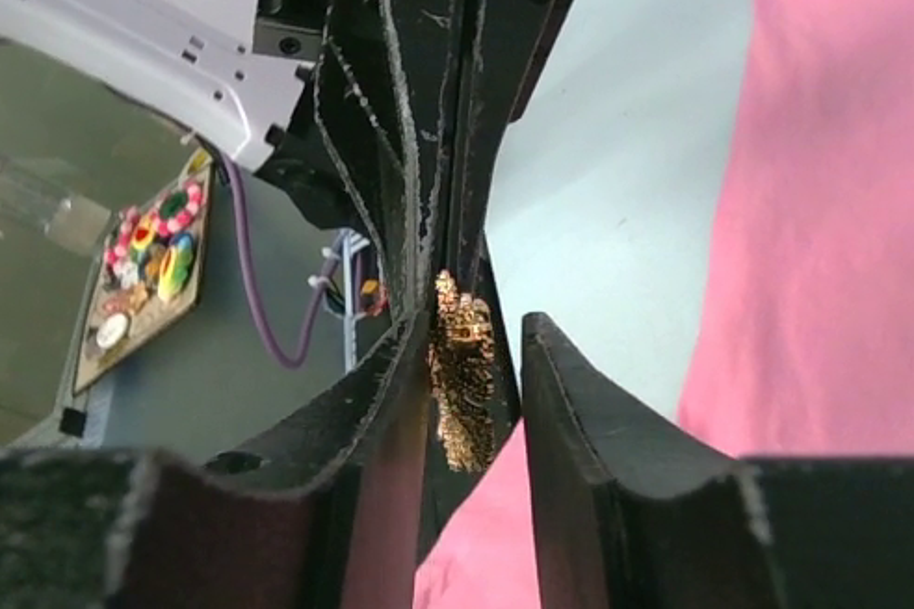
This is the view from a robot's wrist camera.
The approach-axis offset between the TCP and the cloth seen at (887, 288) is 10.9 centimetres.
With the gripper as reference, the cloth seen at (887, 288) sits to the right.
